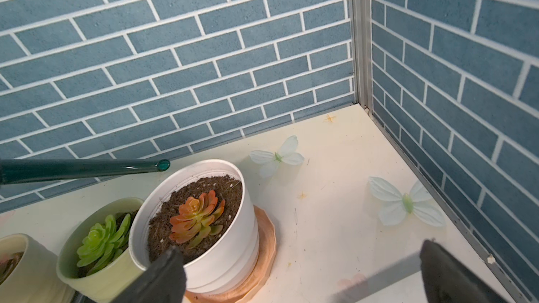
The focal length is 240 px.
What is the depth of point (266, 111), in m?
0.570
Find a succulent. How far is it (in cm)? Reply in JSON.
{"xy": [195, 218], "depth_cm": 27.7}
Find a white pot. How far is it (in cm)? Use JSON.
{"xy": [222, 268], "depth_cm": 25.5}
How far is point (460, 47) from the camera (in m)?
0.284
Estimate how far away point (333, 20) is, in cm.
49.9
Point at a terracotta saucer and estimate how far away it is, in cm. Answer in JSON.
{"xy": [226, 301], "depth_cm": 30.1}
